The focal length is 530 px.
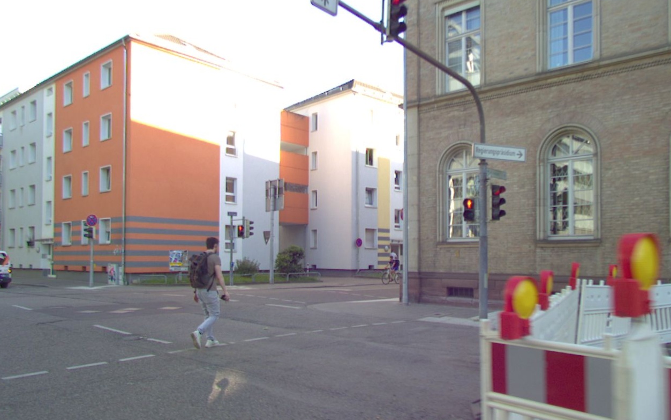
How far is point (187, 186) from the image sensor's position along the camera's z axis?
2982 cm

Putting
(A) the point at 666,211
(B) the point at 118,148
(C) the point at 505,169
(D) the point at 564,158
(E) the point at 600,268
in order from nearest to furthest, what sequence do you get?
1. (A) the point at 666,211
2. (E) the point at 600,268
3. (C) the point at 505,169
4. (D) the point at 564,158
5. (B) the point at 118,148

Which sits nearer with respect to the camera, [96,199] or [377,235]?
[96,199]

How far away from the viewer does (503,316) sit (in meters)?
13.4

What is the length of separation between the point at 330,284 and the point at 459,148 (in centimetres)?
1759

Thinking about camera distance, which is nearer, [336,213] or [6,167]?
[336,213]

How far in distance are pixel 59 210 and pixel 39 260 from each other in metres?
4.32

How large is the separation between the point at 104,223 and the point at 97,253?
166 centimetres

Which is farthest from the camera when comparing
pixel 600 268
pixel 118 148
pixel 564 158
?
pixel 118 148

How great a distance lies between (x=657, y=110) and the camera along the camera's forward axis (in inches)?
474

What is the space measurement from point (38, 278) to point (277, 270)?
1729 centimetres

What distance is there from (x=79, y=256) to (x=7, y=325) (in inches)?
846

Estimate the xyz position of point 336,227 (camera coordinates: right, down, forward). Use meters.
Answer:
(0.08, 1.15, 36.65)

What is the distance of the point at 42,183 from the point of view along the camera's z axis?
35444 millimetres

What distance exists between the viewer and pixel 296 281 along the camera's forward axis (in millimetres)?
29509

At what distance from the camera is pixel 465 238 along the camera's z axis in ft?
53.3

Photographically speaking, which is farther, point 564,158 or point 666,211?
point 564,158

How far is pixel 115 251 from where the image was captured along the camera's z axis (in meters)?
28.1

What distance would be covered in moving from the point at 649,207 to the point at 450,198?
17.7 ft

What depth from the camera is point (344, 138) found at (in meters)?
36.6

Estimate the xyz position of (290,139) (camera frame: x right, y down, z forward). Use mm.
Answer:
(-3114, -4773, 38081)

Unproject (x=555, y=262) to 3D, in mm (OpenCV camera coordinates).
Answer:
(5560, 1291, 13310)

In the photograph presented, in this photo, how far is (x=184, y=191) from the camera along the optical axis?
2960 centimetres
